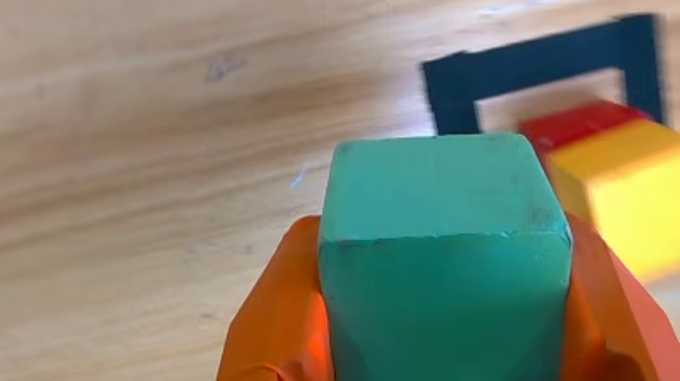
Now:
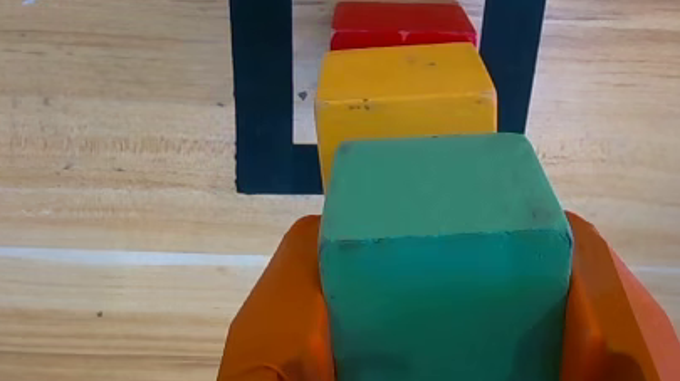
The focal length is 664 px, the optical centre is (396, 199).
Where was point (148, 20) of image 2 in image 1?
hidden
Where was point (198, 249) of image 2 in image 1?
hidden
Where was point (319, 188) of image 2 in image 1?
hidden
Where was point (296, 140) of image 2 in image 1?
hidden
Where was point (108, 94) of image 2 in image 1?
hidden
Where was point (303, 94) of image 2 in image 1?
hidden
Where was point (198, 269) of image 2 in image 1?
hidden
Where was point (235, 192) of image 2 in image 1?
hidden
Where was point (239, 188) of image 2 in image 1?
hidden
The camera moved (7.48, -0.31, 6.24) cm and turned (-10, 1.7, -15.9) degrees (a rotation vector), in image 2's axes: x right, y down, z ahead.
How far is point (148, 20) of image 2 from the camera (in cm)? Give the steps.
Match in image 1: hidden, so can't triangulate
Depth by eye ~ 21.2 cm
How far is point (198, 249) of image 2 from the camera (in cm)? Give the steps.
Match in image 1: hidden, so can't triangulate
Depth by eye ~ 25.2 cm
